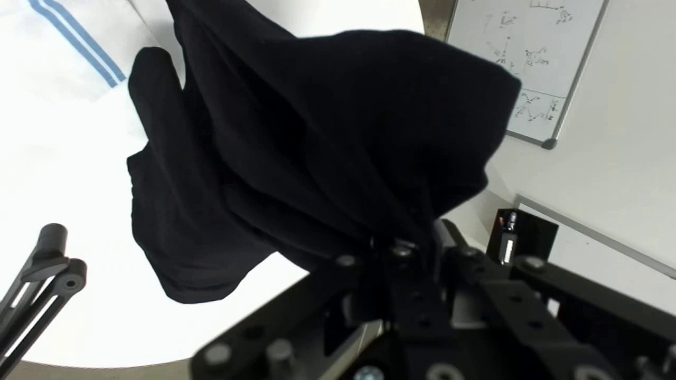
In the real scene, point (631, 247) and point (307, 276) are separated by 1.33 meters, point to point.
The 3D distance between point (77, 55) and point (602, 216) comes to 1.35 meters.
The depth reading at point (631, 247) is 1.12 meters.
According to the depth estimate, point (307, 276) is 0.11 meters from the camera.
